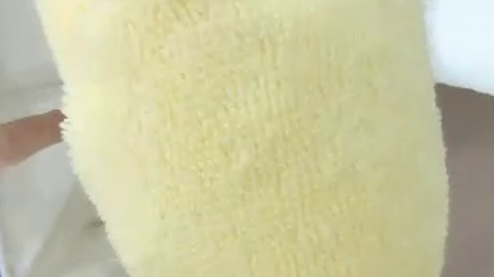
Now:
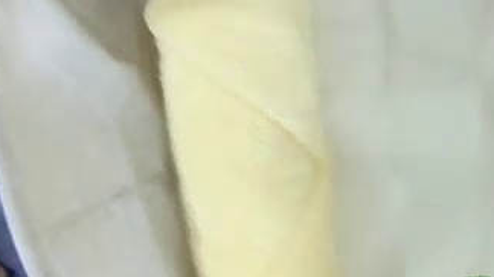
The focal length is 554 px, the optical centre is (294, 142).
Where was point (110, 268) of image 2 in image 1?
hidden
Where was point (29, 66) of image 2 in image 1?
out of view
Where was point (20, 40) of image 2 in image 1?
out of view
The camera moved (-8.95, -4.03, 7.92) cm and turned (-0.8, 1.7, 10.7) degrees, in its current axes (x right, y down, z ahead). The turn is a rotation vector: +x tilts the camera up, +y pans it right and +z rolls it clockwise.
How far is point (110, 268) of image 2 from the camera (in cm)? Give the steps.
Match in image 1: hidden, so can't triangulate
Estimated depth ≈ 26.3 cm
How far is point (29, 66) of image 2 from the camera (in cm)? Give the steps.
Match in image 1: out of view, so can't triangulate
Estimated depth ≈ 22.3 cm
